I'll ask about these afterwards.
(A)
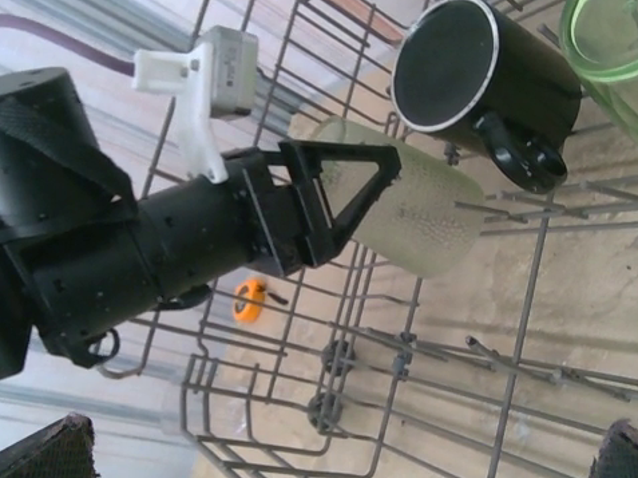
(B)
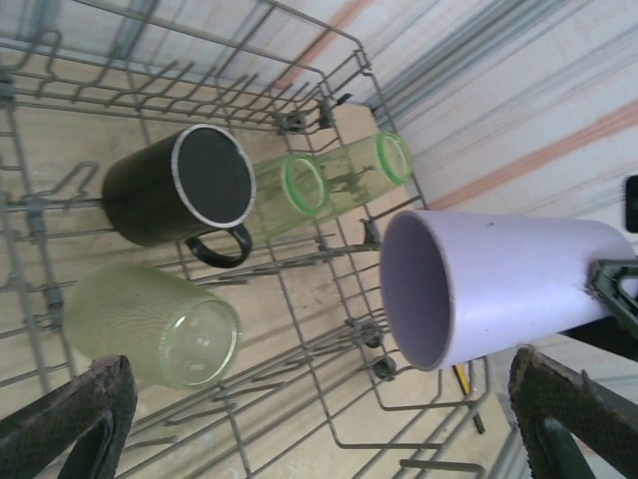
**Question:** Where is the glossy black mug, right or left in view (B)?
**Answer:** left

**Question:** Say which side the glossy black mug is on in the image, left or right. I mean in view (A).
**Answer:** right

